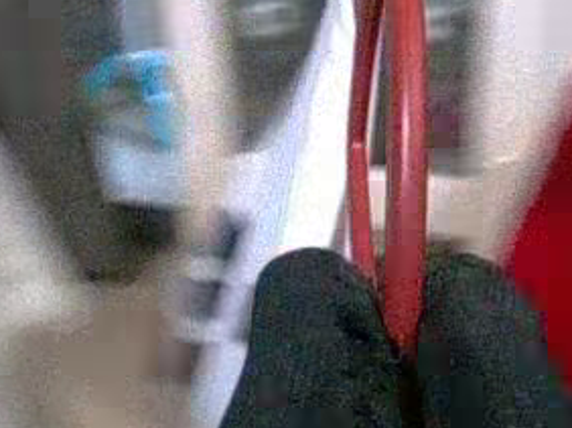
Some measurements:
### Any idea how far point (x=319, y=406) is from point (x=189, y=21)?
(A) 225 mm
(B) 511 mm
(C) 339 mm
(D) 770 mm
D

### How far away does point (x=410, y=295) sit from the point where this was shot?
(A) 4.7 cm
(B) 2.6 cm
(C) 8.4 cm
C

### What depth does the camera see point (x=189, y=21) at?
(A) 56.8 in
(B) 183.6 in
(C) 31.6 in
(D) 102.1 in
C

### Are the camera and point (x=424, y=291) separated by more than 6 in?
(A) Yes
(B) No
B

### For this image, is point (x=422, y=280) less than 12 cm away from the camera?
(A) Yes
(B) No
A

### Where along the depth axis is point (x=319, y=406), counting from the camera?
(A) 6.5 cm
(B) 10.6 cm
A

